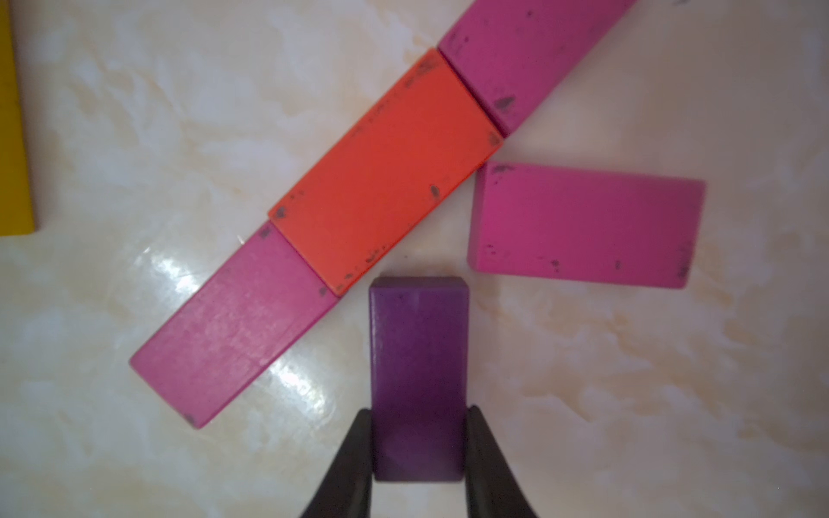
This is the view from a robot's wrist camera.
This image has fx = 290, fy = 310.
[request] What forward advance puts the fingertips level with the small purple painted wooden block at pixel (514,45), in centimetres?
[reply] Approximately 2.8 cm
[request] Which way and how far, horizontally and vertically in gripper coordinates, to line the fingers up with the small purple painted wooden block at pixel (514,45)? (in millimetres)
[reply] Right by 26 mm; up by 100 mm
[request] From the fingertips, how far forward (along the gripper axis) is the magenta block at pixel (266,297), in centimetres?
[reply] Approximately 0.8 cm
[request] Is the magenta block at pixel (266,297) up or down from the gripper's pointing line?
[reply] Up
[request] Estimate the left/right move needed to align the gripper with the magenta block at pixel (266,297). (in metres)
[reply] Left by 0.042 m
